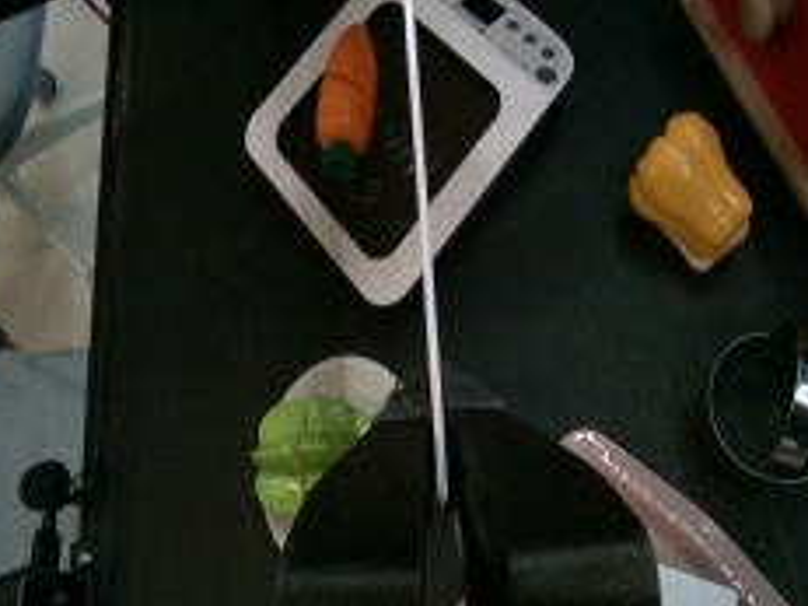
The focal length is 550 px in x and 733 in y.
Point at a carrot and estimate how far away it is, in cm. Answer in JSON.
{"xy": [348, 96], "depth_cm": 30.4}
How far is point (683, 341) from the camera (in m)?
0.287
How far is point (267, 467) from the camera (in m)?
0.286
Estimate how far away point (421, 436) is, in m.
0.105
